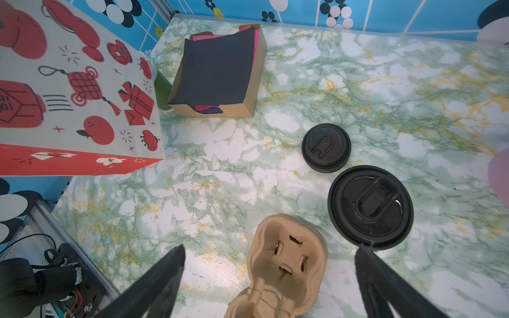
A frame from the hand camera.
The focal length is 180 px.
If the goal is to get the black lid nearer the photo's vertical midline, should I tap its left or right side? Right.
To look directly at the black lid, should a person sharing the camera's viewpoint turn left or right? Right.
